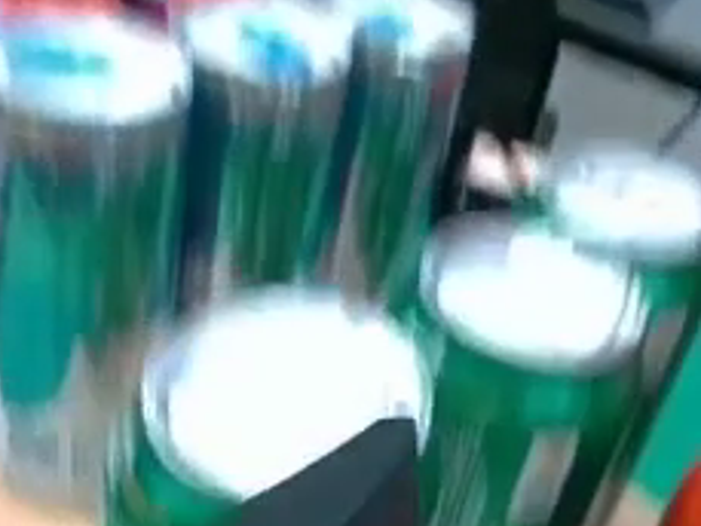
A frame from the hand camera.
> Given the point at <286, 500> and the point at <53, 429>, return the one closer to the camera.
the point at <286, 500>
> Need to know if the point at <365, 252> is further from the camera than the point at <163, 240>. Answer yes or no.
yes
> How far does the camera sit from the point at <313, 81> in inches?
11.4 inches
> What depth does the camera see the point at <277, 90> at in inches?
11.3 inches
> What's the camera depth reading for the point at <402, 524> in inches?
3.8 inches
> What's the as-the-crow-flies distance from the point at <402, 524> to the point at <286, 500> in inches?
0.6 inches
